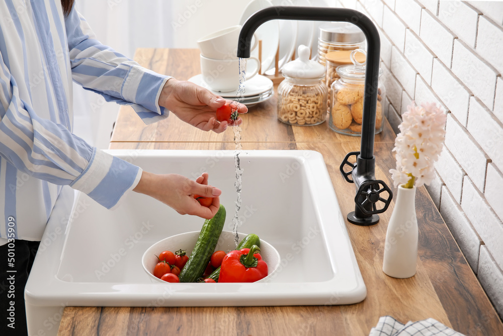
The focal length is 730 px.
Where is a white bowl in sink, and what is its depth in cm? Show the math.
Pixel: (190, 243)
Edges: (145, 251), (279, 254)
Size in the image = √((279 − 145)² + (254 − 251)²) = 134 px
Physical size ≈ 24.9 cm
Distance = focal length × physical size / size in the image = 730 × 24.9 / 134 = 135.6 cm
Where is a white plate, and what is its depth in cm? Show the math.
Pixel: (250, 85)
Edges: (188, 80), (272, 86)
Size in the image = √((272 − 188)² + (86 − 80)²) = 84 px
Physical size ≈ 21.6 cm
Distance = focal length × physical size / size in the image = 730 × 21.6 / 84 = 187.7 cm
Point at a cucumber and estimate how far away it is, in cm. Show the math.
Pixel: (203, 248)
Edges: (186, 281), (223, 206)
Size in the image = √((223 − 186)² + (281 − 206)²) = 84 px
Physical size ≈ 15.4 cm
Distance = focal length × physical size / size in the image = 730 × 15.4 / 84 = 133.8 cm
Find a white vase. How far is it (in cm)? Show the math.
Pixel: (401, 237)
Edges: (398, 277), (406, 188)
Size in the image = √((406 − 398)² + (277 − 188)²) = 89 px
Physical size ≈ 13.9 cm
Distance = focal length × physical size / size in the image = 730 × 13.9 / 89 = 114.0 cm
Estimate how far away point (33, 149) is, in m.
1.139
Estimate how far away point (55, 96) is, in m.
1.350
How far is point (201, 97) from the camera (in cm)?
142.7
